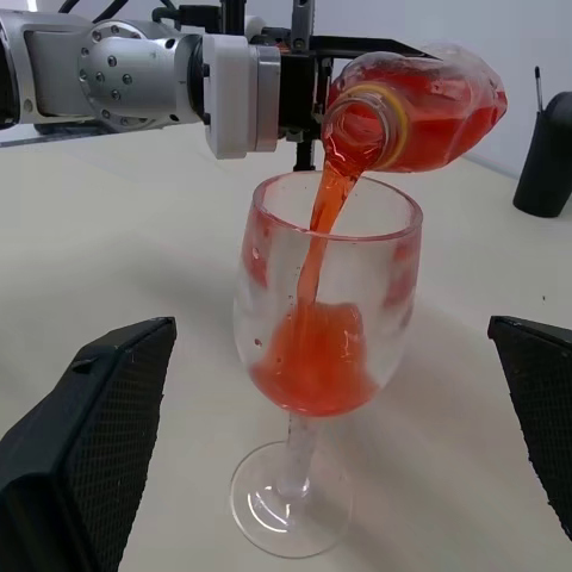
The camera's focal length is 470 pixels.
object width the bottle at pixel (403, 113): 4.5 cm
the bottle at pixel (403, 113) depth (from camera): 17.5 cm
